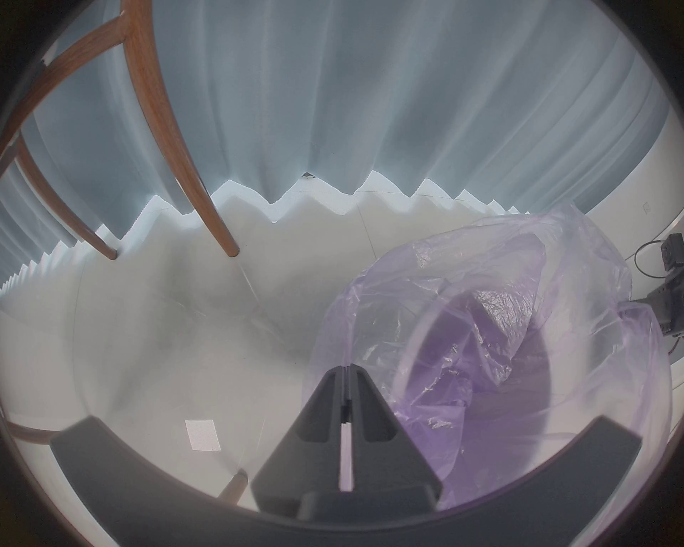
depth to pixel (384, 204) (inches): 19.6
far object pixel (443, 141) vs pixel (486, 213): pixel (486, 213)
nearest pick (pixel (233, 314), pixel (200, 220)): pixel (233, 314)
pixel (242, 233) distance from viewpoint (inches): 14.7
